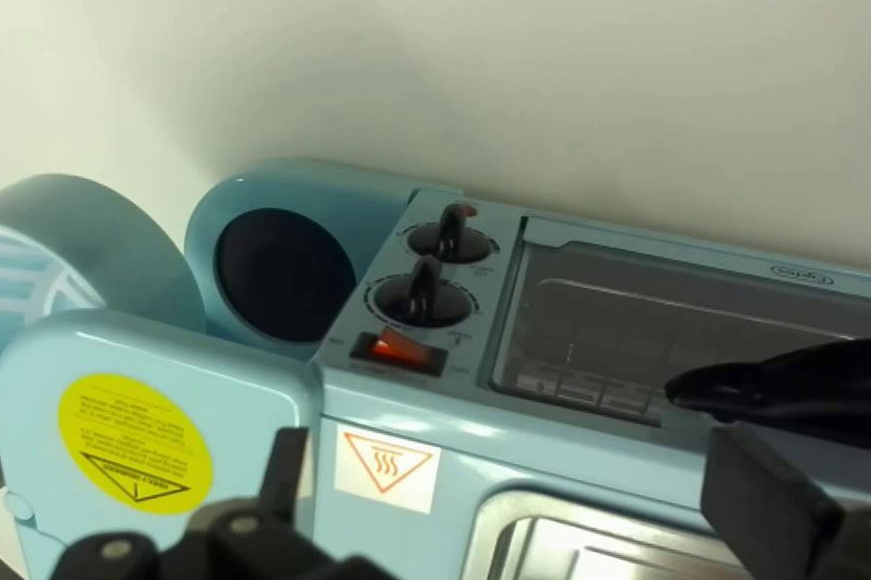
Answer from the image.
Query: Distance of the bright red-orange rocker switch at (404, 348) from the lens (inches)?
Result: The bright red-orange rocker switch at (404, 348) sits about 9.6 in away.
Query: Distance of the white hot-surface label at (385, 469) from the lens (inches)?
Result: The white hot-surface label at (385, 469) sits about 9.7 in away.
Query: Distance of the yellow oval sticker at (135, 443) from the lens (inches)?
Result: The yellow oval sticker at (135, 443) sits about 10.3 in away.
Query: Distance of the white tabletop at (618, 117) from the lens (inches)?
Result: The white tabletop at (618, 117) sits about 13.9 in away.
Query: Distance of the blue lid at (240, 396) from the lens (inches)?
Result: The blue lid at (240, 396) sits about 9.3 in away.
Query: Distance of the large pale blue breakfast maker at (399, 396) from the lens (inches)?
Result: The large pale blue breakfast maker at (399, 396) sits about 9.1 in away.
